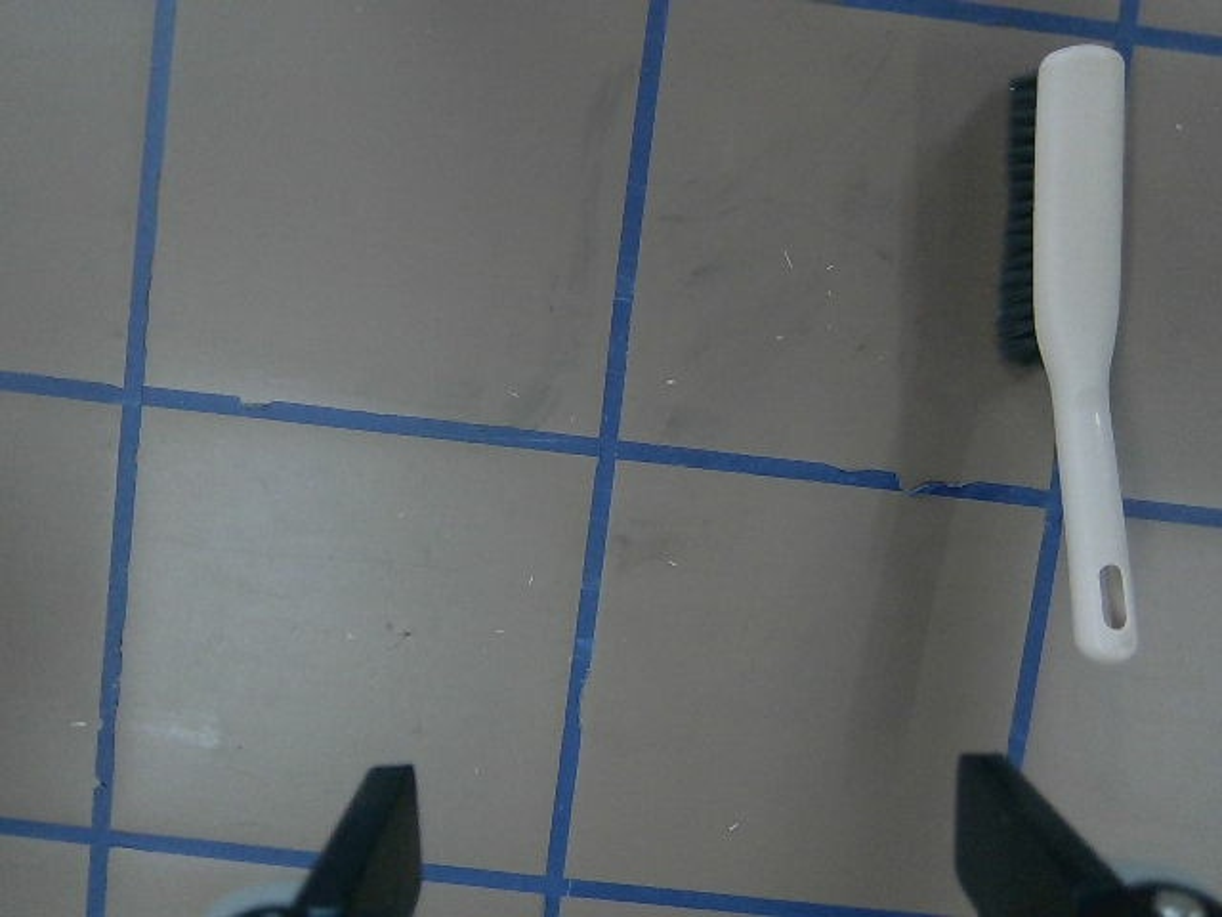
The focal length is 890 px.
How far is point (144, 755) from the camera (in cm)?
47.1
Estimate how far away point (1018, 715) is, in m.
0.475
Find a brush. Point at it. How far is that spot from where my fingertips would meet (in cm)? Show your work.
Where the fingertips would meet: pixel (680, 780), depth ≈ 16.0 cm
Brush: pixel (1075, 287), depth ≈ 40.1 cm
Forward = object depth - fingertip depth = 40.1 - 16.0 = 24.1 cm
Right of the fingertips ≈ 19.7 cm
Down from the fingertips ≈ -13.7 cm
Distance = sqrt(forward^2 + right^2 + down^2) = sqrt(24.1^2 + 19.7^2 + (-13.7)^2) = 34.0 cm
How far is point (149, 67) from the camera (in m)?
0.438
